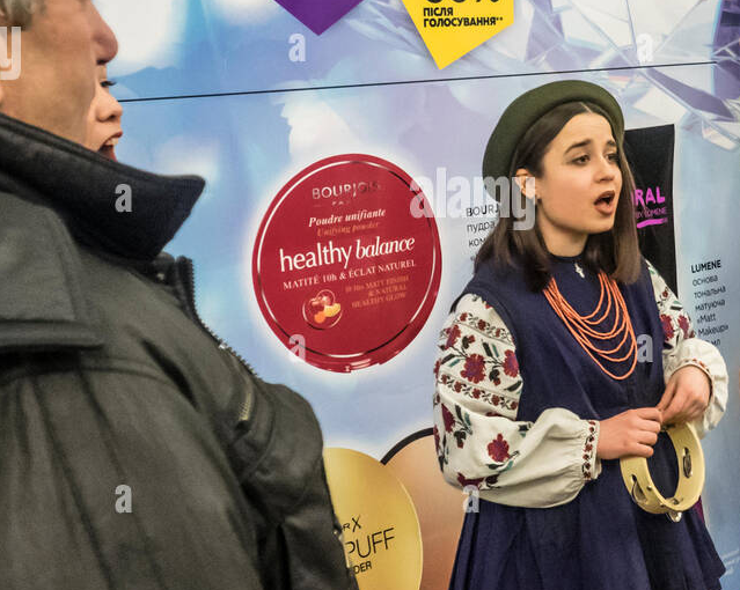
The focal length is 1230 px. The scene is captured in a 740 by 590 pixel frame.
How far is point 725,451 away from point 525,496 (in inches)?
45.1

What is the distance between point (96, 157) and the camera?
3.63 feet

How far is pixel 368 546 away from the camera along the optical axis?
2413mm

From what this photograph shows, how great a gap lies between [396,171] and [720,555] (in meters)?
1.54

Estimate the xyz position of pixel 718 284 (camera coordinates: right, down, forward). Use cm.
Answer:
(92, -3, 317)

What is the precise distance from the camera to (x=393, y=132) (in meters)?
2.40

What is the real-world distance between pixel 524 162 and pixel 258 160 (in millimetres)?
531

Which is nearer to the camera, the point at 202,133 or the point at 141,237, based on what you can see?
the point at 141,237

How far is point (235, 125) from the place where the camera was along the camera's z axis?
2.17m

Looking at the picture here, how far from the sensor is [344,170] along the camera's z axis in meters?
2.33

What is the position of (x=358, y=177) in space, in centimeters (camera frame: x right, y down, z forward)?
(-2, -22, 235)

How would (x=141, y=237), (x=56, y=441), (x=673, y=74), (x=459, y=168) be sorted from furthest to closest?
(x=673, y=74) → (x=459, y=168) → (x=141, y=237) → (x=56, y=441)

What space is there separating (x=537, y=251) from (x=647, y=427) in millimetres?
394

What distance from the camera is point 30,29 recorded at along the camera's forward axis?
1205 mm

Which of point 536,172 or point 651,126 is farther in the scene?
point 651,126

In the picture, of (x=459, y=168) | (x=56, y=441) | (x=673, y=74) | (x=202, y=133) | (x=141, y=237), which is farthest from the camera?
(x=673, y=74)

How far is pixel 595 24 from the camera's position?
2.75m

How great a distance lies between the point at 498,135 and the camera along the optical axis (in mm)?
2398

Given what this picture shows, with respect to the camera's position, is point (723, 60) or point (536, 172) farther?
point (723, 60)

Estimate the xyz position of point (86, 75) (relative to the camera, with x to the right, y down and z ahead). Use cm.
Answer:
(-29, -22, 127)

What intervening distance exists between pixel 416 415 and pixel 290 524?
4.39 feet

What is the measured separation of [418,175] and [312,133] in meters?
0.28

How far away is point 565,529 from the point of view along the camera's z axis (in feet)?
7.57
